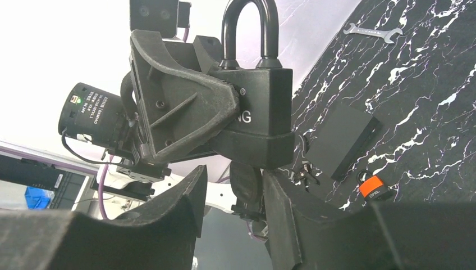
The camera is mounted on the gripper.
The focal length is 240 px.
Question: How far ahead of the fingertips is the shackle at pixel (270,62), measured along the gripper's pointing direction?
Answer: It's 19 millimetres.

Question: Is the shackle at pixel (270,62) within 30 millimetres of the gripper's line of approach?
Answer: no

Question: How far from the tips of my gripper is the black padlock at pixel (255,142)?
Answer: About 36 millimetres.

